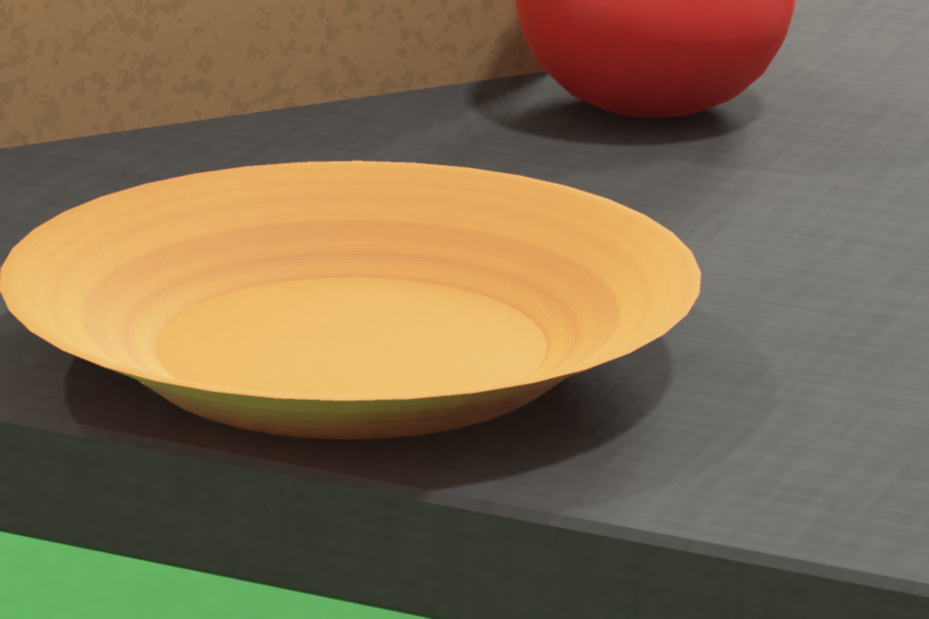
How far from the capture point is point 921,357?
2.908ft

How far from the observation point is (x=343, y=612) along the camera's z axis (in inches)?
111.93

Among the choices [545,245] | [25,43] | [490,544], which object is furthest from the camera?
[25,43]

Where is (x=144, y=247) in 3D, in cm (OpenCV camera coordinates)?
(-7.6, -1.5, 91.2)

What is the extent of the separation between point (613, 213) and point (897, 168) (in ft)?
0.426

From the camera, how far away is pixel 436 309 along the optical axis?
902mm

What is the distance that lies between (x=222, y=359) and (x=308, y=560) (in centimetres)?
6.5

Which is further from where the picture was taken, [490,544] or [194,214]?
[194,214]

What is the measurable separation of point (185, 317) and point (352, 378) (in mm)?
56

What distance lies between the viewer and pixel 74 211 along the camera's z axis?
2.990ft

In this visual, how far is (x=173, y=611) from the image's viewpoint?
284.2 cm

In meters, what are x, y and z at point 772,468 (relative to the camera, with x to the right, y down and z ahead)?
(0.066, 0.034, 0.823)

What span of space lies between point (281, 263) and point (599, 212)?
78 millimetres

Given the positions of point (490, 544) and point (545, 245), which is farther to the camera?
point (545, 245)

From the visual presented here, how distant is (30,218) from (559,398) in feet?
0.589

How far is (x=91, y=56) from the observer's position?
3.382ft

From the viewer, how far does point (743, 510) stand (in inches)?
31.58

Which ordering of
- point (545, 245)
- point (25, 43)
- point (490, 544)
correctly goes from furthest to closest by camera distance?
point (25, 43) > point (545, 245) > point (490, 544)

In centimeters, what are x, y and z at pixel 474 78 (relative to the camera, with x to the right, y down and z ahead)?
(0.3, -6.6, 108.8)

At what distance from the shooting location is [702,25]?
3.343 ft

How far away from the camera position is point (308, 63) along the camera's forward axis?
1.062 metres

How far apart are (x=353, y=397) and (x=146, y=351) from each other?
0.087 meters
